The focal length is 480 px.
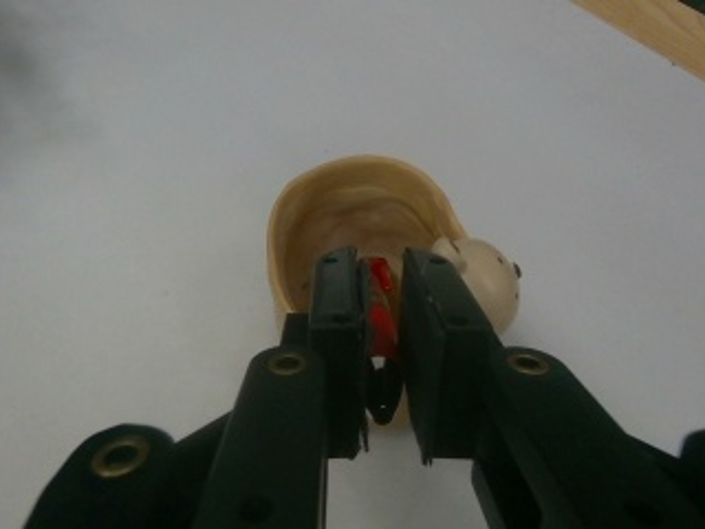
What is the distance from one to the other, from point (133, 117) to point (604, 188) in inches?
10.88

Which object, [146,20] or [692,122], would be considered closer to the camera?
[692,122]

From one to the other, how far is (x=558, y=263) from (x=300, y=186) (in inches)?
5.83

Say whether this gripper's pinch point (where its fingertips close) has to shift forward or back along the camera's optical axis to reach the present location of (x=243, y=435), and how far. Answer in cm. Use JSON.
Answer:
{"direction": "back", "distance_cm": 5.4}

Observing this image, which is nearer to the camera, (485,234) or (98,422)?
(98,422)

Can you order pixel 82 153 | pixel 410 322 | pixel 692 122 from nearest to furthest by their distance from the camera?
pixel 410 322 → pixel 82 153 → pixel 692 122

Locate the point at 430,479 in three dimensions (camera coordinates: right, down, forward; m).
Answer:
(0.032, 0.088, 0.197)

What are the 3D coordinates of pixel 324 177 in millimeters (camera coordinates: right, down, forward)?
(-10, -31, 173)

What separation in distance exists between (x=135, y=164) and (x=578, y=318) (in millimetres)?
248

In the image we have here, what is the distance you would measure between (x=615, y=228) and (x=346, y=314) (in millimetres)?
226

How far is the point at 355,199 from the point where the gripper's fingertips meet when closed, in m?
0.081

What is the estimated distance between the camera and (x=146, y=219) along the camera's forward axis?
24.9 cm

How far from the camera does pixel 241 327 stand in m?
0.223

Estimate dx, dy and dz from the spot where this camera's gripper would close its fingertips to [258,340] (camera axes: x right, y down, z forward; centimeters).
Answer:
(-4.7, 2.7, 10.8)

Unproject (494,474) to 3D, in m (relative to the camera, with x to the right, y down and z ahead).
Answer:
(0.021, 0.032, 0.073)

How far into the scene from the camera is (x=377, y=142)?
0.918 ft

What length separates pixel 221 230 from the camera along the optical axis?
0.248 metres

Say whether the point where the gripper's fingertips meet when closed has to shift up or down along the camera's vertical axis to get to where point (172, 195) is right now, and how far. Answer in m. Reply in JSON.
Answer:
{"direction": "up", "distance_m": 0.047}

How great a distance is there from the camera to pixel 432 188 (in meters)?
0.169

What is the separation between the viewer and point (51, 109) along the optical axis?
28.3cm

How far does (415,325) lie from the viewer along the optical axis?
9.1cm

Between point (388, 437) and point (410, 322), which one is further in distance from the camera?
point (388, 437)

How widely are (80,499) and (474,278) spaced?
8.1 cm

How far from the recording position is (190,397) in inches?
8.15

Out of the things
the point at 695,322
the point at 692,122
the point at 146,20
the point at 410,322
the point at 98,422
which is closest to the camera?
the point at 410,322

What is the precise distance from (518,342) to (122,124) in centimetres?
25.3

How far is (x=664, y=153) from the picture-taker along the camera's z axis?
0.284 metres
